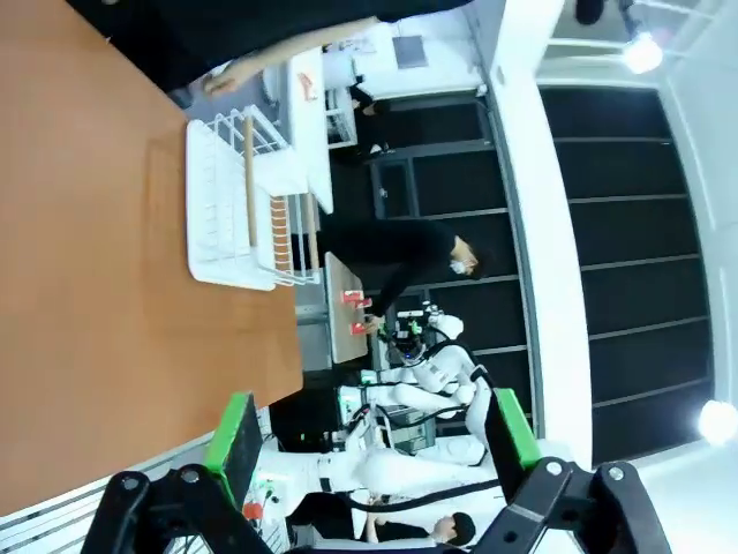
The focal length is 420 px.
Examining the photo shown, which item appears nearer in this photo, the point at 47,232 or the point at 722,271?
the point at 47,232

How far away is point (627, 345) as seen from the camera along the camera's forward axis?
4694mm

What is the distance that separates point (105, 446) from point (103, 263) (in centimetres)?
22.7

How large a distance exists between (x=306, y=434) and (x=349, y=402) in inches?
12.40

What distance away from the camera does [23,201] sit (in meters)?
0.32

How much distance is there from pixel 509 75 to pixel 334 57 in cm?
280.1

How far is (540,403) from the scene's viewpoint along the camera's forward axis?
4.70 m

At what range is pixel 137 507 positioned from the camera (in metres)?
0.08

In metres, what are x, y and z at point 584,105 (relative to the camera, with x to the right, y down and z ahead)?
(3.074, -2.532, 5.056)

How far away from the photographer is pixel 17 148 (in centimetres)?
30.9

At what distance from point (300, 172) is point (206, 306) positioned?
394mm

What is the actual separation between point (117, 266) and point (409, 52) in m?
5.38

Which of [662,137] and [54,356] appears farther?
[662,137]

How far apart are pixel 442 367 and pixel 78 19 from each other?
1267 millimetres

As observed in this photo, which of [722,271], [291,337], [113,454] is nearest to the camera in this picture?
[113,454]

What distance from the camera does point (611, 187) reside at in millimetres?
4906

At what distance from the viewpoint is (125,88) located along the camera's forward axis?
19.80 inches

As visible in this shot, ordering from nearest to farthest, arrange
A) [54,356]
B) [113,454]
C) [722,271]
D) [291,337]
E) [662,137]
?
[54,356] < [113,454] < [291,337] < [722,271] < [662,137]

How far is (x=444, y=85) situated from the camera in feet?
16.82

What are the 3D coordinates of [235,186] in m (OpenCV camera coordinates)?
(-0.305, -0.223, 0.913)

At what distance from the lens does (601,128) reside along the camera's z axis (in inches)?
196.24

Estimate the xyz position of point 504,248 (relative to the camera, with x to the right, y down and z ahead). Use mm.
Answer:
(1717, -437, 5095)

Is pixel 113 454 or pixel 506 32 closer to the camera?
pixel 113 454
